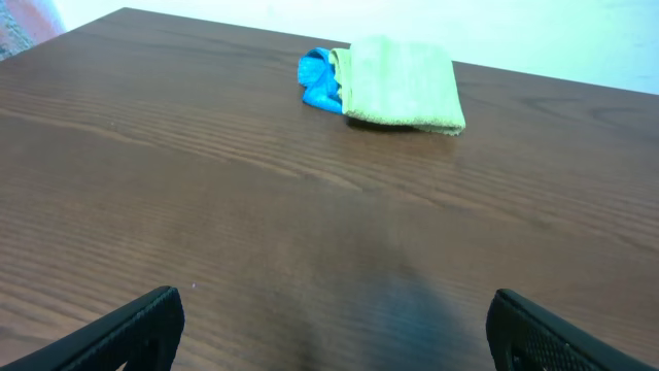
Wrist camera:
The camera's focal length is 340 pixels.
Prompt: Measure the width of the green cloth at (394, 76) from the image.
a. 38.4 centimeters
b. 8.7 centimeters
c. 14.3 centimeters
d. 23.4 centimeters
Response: c.

